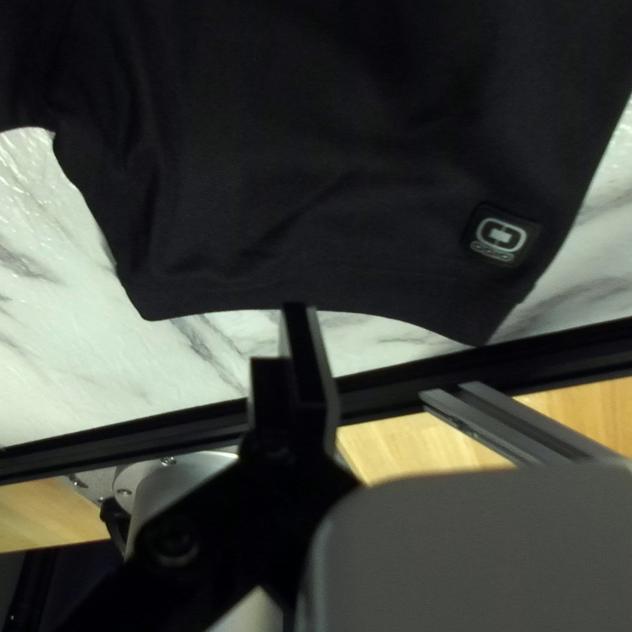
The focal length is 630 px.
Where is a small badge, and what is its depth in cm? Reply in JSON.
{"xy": [500, 236], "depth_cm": 22.7}
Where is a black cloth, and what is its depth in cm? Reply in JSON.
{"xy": [296, 132], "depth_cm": 20.8}
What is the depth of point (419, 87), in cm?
19.3
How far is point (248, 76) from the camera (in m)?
0.195
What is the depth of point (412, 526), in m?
0.071
